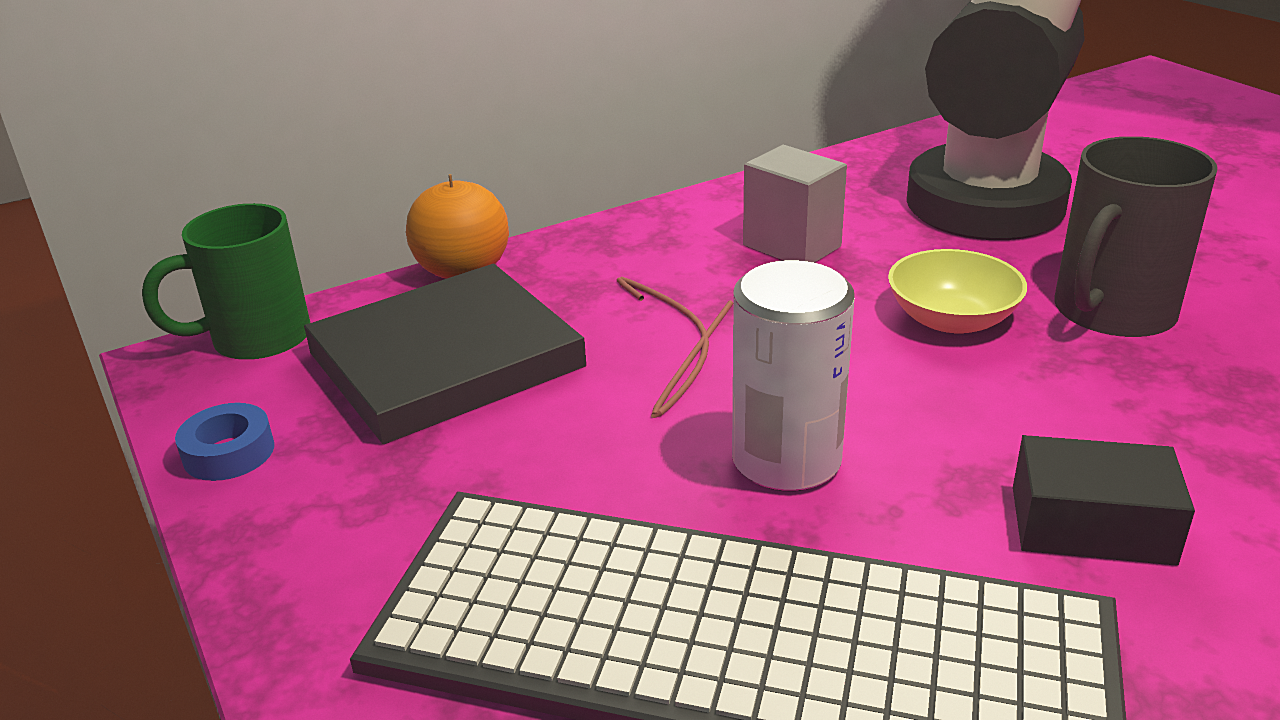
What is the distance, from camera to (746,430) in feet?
2.131

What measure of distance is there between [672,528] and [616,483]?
0.220ft

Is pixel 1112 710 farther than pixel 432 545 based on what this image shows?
No

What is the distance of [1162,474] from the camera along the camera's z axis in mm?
602

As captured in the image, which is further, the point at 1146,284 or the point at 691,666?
the point at 1146,284

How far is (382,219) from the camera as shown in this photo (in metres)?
1.110

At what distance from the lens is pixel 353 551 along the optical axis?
0.633 meters

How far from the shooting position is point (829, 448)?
0.649 meters

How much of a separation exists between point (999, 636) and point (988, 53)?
0.481 meters

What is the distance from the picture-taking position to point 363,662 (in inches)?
21.65

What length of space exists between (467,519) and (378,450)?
0.112 meters

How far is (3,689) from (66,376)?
0.779 metres

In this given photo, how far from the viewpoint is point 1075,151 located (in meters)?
1.057

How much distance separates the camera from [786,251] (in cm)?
89.1

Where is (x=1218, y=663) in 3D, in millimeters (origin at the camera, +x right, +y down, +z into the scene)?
(278, 146, 544)

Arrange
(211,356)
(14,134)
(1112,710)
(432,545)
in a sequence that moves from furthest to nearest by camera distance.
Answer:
(14,134)
(211,356)
(432,545)
(1112,710)

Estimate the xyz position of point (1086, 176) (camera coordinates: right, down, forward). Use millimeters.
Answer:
(300, -123, 761)
